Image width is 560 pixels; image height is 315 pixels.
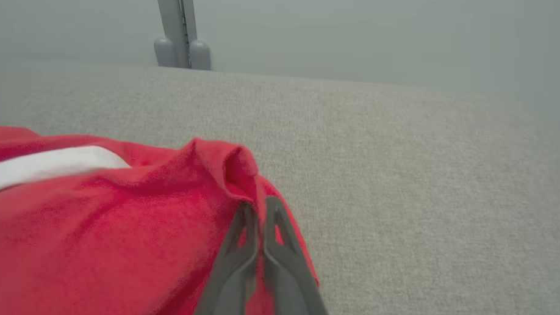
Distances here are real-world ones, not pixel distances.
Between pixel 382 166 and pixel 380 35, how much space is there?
1.405ft

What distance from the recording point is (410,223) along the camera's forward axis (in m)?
0.197

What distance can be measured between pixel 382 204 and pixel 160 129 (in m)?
0.172

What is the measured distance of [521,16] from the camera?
54.5 centimetres

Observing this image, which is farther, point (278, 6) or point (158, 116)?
point (278, 6)

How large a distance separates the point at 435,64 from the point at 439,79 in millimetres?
38

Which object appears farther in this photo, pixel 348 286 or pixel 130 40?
pixel 130 40

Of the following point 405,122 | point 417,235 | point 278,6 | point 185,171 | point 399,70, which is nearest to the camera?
point 185,171

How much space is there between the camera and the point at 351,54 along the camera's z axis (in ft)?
1.989

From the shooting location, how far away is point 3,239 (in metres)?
0.109

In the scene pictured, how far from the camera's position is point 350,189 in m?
0.210

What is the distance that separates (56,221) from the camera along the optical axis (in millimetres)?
116

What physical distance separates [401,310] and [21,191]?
7.56 inches

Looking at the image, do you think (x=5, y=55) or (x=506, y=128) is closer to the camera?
(x=506, y=128)

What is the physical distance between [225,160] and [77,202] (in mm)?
68

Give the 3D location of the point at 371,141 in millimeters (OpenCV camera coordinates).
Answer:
(73, -13, 251)

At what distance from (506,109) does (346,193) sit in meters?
0.225

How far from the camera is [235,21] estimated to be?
0.563 meters

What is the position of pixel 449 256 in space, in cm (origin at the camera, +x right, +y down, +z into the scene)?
(10.2, 6.0, 18.4)

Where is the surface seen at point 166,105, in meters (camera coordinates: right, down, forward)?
(-0.097, -0.044, 0.254)

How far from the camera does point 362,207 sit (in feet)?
0.657

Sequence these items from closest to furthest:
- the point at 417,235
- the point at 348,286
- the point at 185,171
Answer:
the point at 185,171 → the point at 348,286 → the point at 417,235

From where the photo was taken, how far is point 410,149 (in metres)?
0.250
